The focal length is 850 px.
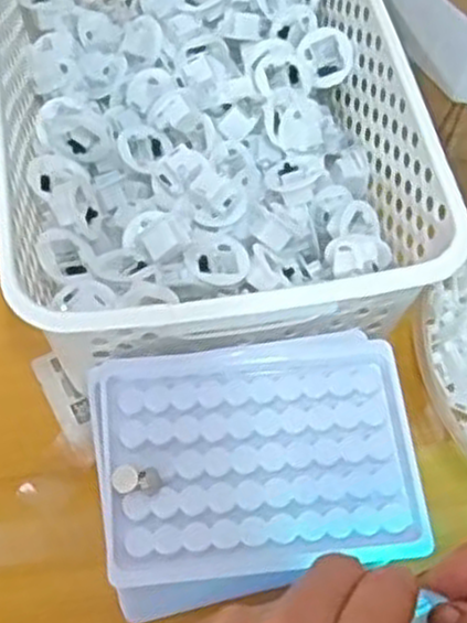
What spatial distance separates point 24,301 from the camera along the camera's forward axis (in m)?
0.357

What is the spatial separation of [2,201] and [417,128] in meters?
0.202

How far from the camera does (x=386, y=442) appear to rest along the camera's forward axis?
0.367 m

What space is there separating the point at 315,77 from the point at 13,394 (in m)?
0.248

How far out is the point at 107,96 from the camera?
20.35 inches

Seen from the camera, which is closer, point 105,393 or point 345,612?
point 345,612

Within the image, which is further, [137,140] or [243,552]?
[137,140]

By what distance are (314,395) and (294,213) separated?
0.404 feet

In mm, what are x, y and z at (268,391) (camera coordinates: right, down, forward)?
(16, 36, 376)

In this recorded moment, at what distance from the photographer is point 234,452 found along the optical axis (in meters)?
0.362

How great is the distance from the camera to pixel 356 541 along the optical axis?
0.345m

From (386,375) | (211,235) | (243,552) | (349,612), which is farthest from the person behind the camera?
(211,235)

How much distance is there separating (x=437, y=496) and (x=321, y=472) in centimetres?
11.3

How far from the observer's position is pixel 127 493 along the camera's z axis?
0.349m

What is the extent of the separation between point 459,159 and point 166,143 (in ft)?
0.542

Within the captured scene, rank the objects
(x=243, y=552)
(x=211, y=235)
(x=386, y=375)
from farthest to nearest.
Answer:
(x=211, y=235) → (x=386, y=375) → (x=243, y=552)

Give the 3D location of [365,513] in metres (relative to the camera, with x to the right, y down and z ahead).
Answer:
(0.055, 0.084, 0.351)

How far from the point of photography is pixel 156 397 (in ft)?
1.222

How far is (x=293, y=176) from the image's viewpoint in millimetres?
467

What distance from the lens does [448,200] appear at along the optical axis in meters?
0.397

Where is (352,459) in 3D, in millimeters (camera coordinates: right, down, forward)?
(51, 63, 362)

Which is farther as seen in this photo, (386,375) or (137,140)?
(137,140)

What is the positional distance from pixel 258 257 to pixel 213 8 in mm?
189
